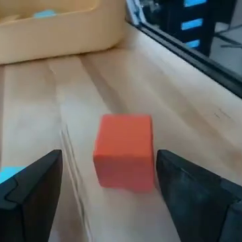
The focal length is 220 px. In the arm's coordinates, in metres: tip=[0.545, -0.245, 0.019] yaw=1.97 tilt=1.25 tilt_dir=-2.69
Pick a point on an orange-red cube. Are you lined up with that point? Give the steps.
Orange-red cube: at (124, 160)
Where the gripper would land, going straight down: (112, 160)
Error right in the picture: about 0.006 m
Error up in the picture: about -0.004 m
Picture right, in the arm's axes = (cos(yaw), sin(yaw)) = (cos(1.97), sin(1.97)) = (-0.389, 0.921)
Picture up, in the arm's axes = (-sin(yaw), cos(yaw)) = (-0.921, -0.389)
Move = error right * picture right + error up * picture up = 0.006 * (-0.389, 0.921) + (-0.004) * (-0.921, -0.389) = (0.001, 0.007) m
Goal = tip + move = (0.545, -0.245) + (0.001, 0.007) = (0.546, -0.238) m
Length of the move = sqrt(0.001^2 + 0.007^2) = 0.007 m
Lined up (within 0.02 m)? 0.007 < 0.02, so yes
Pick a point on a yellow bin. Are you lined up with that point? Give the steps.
Yellow bin: at (44, 27)
Where the gripper would land, going straight down: (112, 160)
Error right in the picture: about -0.058 m
Error up in the picture: about 0.173 m
Picture right, in the arm's axes = (cos(yaw), sin(yaw)) = (cos(1.97), sin(1.97)) = (-0.389, 0.921)
Picture up, in the arm's axes = (-sin(yaw), cos(yaw)) = (-0.921, -0.389)
Move = error right * picture right + error up * picture up = -0.058 * (-0.389, 0.921) + 0.173 * (-0.921, -0.389) = (-0.137, -0.121) m
Goal = tip + move = (0.545, -0.245) + (-0.137, -0.121) = (0.408, -0.366) m
Length of the move = sqrt((-0.137)^2 + (-0.121)^2) = 0.183 m
Lined up (within 0.02 m)? 0.183 >= 0.02, so no
